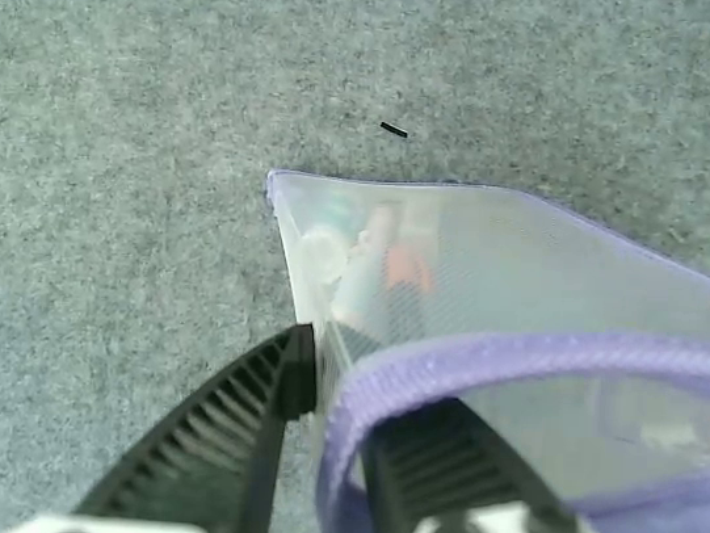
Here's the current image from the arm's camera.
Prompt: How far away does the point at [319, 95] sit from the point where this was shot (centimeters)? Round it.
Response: 30 centimeters

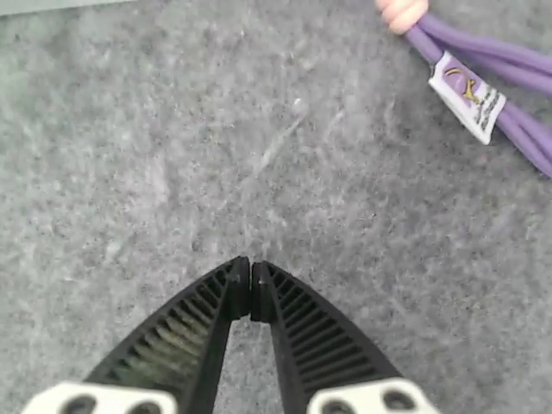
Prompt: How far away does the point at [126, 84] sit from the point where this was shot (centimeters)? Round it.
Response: 14 centimeters

